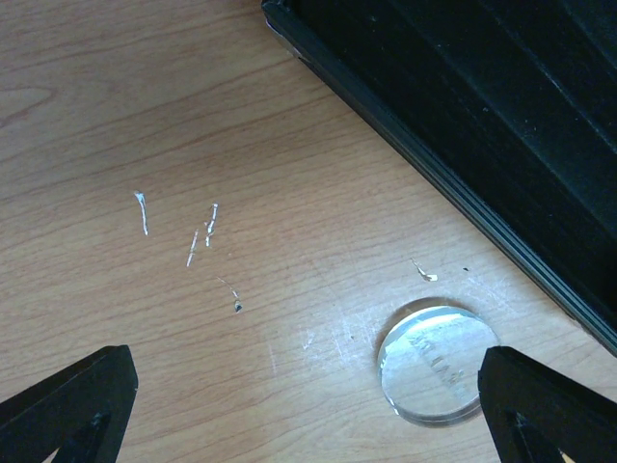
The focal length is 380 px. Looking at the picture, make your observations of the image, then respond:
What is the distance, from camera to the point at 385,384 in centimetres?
18.2

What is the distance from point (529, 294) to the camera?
17.8cm

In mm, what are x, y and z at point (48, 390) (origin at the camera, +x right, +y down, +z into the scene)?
(-47, 28, 68)

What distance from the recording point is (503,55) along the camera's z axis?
0.484 feet

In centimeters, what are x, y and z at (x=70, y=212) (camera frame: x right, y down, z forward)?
(-10.1, -0.9, 16.2)

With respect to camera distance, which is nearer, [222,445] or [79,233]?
[79,233]

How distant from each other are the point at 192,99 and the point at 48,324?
12.3cm

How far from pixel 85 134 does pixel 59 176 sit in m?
0.022

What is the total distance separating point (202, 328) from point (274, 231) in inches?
2.28

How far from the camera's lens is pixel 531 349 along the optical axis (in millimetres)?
185

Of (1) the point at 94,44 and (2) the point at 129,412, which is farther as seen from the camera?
(1) the point at 94,44

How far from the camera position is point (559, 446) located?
0.067 m

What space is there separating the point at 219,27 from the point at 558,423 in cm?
16.1

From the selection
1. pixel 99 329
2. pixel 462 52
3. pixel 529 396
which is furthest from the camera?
pixel 99 329

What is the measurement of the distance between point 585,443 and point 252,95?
146 millimetres

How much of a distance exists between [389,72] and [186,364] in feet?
0.521

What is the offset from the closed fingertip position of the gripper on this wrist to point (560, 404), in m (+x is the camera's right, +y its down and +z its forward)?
(0.045, -0.004, -0.029)

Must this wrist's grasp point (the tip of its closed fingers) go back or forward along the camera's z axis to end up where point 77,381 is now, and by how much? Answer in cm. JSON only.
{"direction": "back", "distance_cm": 2.3}

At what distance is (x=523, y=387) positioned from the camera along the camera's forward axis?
0.077m

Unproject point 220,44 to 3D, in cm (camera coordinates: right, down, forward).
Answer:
(-3.3, -7.5, 14.8)

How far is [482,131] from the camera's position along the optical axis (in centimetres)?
15.4

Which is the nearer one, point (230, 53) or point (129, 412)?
point (129, 412)

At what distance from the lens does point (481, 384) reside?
0.095m

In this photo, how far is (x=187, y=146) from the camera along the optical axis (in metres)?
0.157

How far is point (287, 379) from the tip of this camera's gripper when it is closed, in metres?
0.097

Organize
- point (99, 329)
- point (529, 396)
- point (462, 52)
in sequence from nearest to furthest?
point (529, 396) < point (462, 52) < point (99, 329)

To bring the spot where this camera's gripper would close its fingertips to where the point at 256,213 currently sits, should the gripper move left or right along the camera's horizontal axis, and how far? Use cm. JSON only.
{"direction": "left", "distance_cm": 2.2}
